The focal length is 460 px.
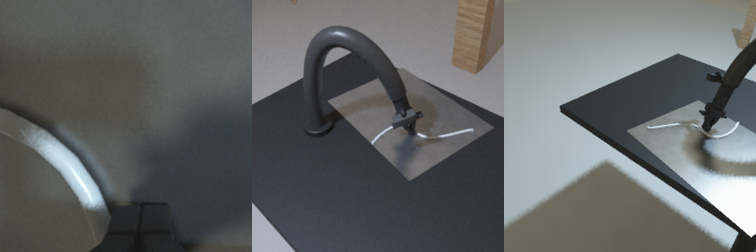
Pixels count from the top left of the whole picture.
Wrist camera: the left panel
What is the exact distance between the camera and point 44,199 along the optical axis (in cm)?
15.6

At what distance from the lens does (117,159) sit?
14.2cm

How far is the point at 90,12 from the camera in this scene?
0.13 meters

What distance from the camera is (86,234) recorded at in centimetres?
15.4

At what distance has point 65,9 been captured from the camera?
135 mm
